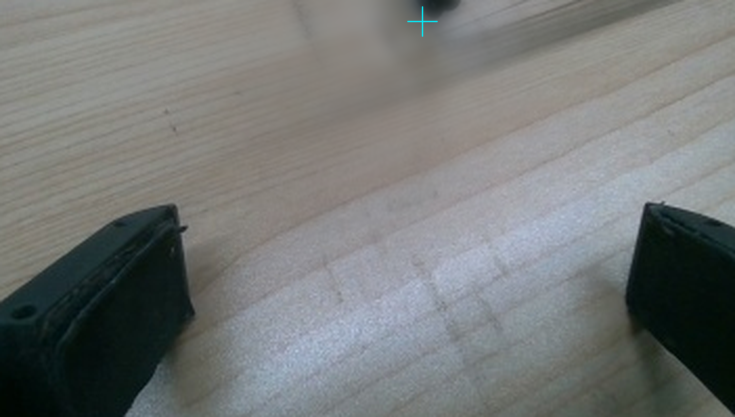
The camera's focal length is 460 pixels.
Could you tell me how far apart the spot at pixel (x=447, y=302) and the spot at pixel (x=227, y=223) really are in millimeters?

57

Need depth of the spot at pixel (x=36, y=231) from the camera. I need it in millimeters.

110

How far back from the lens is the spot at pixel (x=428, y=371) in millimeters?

100

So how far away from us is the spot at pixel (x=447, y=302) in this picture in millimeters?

106

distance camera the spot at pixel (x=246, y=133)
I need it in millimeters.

124

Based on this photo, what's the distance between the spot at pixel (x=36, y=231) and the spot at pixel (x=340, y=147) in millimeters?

79

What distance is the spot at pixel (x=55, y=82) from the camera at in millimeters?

131

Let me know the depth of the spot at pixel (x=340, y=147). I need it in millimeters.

122

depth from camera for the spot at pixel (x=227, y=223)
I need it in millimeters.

112

